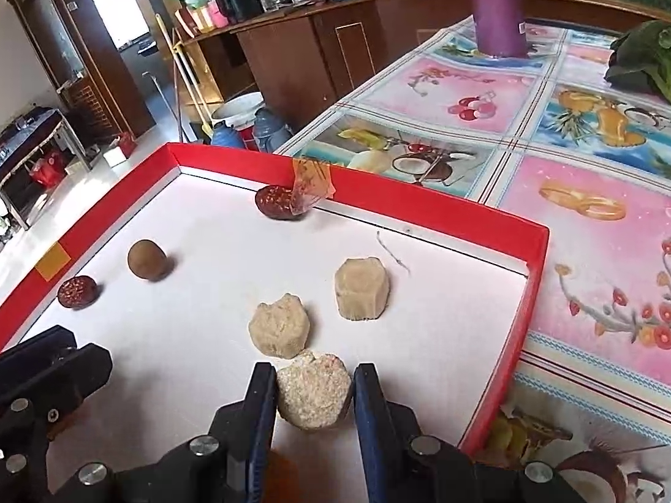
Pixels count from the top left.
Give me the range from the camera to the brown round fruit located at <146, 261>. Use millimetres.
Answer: About 188 millimetres
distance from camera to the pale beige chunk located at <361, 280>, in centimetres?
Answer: About 15.1 centimetres
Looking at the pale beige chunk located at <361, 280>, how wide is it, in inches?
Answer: About 0.9 inches
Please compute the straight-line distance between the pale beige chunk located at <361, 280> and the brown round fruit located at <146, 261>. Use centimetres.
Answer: About 11.5 centimetres
